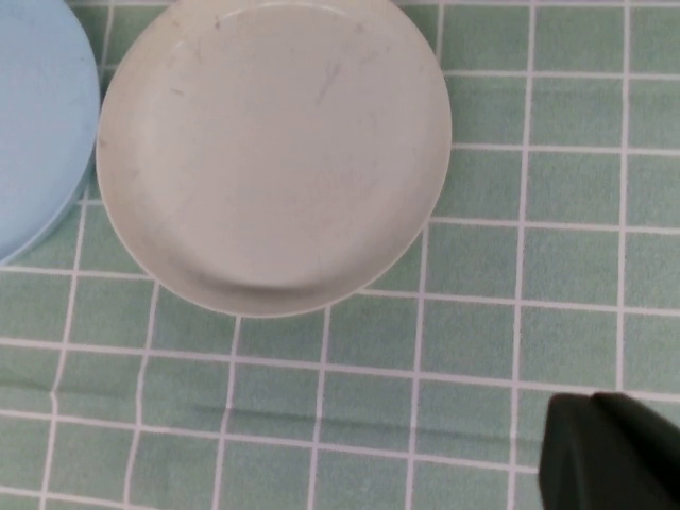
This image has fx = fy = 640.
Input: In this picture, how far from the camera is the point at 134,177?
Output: roughly 36.4 centimetres
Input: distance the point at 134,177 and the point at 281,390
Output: roughly 14.5 centimetres
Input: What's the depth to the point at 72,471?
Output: roughly 35.2 centimetres
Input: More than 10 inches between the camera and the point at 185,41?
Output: yes
